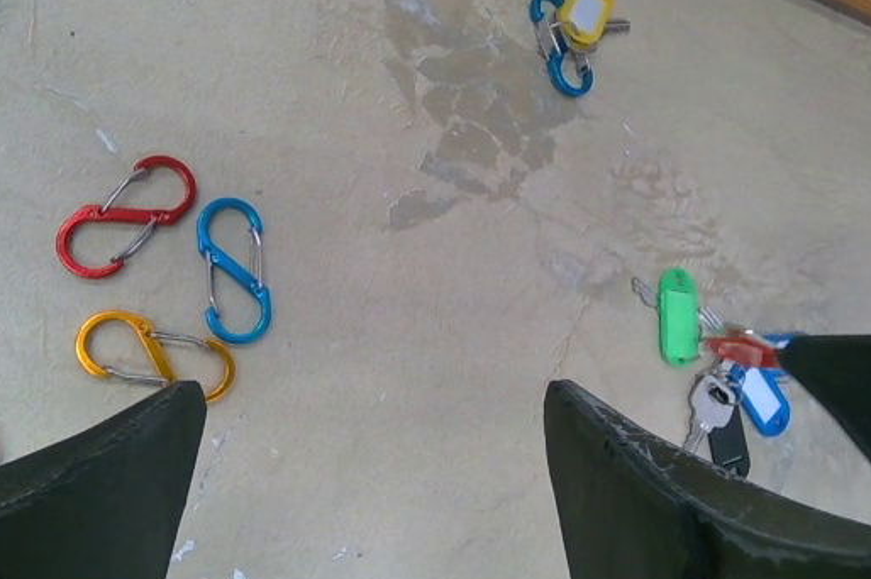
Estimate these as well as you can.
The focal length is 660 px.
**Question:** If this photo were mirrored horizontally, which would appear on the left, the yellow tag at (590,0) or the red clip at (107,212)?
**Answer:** The yellow tag.

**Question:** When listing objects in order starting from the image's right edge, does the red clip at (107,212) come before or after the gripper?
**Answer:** After.

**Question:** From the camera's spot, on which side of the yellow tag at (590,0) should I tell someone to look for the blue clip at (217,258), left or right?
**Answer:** Left.

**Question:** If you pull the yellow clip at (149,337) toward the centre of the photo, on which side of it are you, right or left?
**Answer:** Right.

